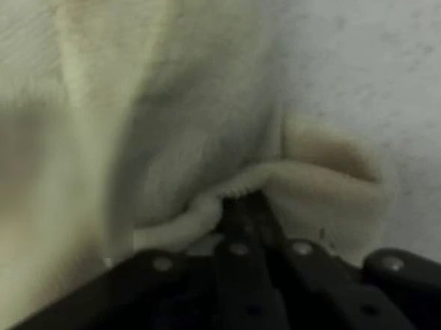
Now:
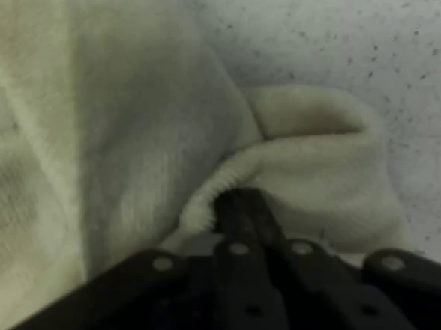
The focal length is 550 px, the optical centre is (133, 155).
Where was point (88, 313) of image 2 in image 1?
on the gripper
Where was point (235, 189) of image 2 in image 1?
moved
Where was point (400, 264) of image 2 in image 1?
on the gripper
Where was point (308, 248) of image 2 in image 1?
on the gripper
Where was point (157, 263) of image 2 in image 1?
on the gripper
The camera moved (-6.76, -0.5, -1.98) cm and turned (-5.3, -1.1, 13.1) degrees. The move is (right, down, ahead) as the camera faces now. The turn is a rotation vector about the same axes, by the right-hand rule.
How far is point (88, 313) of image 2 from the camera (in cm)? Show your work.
Same point in image 1: it moves with the camera, so can't triangulate
Depth by eye ≈ 10.3 cm
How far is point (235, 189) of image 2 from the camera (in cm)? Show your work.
Same point in image 1: it moved, so can't triangulate
Depth by eye ≈ 16.4 cm
